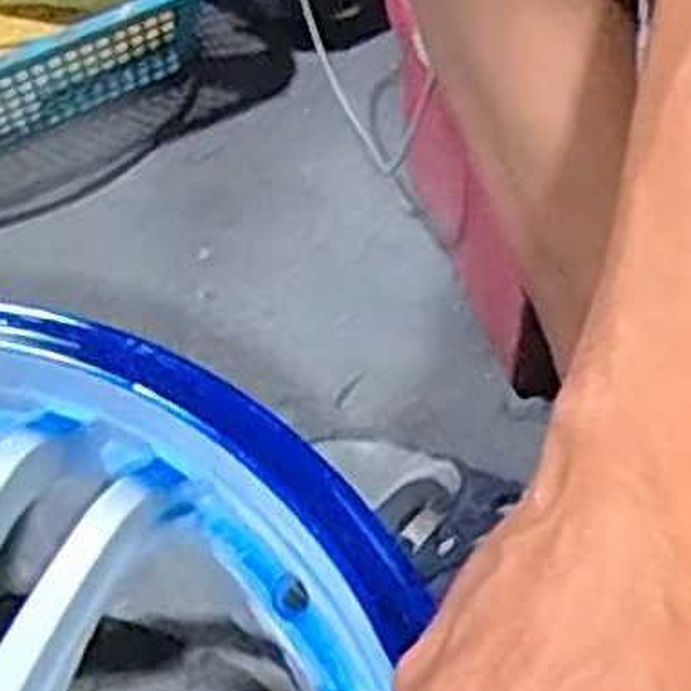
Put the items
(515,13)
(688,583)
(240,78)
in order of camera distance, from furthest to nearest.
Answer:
1. (240,78)
2. (515,13)
3. (688,583)

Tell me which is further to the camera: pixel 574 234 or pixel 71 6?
pixel 71 6

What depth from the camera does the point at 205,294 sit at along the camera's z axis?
0.703 metres

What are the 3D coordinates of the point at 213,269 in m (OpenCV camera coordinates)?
(-0.076, -0.044, 0.713)

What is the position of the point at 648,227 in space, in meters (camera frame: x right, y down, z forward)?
(0.075, -0.030, 0.318)

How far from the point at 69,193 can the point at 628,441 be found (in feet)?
1.649

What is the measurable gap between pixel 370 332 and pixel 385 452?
0.337 feet

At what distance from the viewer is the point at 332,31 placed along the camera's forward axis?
778mm

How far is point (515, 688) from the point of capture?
295 mm

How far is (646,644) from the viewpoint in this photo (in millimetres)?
289

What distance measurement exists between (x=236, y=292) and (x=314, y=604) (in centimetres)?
29.3

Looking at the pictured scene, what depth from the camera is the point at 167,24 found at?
2.528 feet

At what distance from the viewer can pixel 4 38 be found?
777 mm

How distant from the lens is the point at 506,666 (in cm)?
30.1

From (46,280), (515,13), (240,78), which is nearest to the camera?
(515,13)

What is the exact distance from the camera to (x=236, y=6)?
2.512 ft

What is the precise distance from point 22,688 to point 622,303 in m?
0.228

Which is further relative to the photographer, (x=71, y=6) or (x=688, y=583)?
(x=71, y=6)

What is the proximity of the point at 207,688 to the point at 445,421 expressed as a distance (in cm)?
17.8

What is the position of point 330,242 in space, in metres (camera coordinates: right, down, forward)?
(-0.008, -0.060, 0.724)

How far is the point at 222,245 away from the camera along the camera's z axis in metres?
0.721

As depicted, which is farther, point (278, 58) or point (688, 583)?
point (278, 58)

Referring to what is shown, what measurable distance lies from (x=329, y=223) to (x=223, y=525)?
0.304 meters
